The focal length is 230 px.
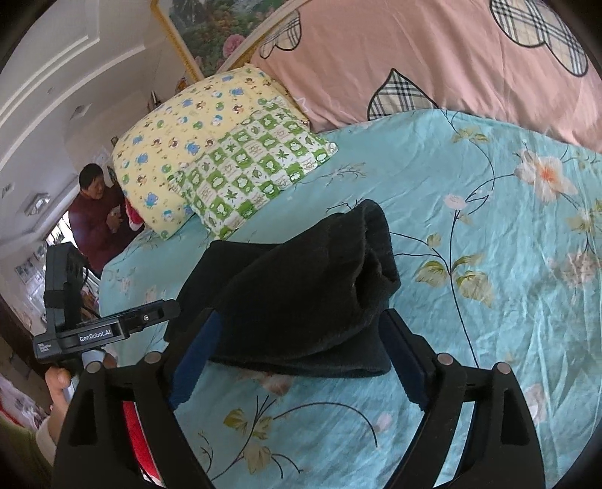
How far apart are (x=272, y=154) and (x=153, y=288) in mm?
392

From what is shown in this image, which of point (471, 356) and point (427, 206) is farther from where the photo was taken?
point (427, 206)

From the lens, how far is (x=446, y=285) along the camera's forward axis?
0.579ft

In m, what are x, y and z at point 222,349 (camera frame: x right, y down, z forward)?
(-0.066, 0.087, 0.176)

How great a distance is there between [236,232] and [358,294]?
0.353m

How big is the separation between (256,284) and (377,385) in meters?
0.131

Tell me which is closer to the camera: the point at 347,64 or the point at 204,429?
the point at 204,429

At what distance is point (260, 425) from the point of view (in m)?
0.156

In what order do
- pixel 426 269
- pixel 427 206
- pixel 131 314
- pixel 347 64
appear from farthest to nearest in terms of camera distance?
1. pixel 347 64
2. pixel 427 206
3. pixel 426 269
4. pixel 131 314

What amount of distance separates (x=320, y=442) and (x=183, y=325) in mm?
180

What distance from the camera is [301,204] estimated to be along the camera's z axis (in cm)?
40.7

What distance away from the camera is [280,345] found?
0.153 metres

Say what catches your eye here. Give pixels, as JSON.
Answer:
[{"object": "dark red jacket", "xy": [92, 222]}]

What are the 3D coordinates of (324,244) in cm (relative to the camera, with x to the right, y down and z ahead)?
(2.0, -0.2, 17.8)

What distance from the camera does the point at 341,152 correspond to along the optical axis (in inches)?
18.86

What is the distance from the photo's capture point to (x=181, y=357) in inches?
2.76

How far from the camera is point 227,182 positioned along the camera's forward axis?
462 mm

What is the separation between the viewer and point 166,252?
1.671ft
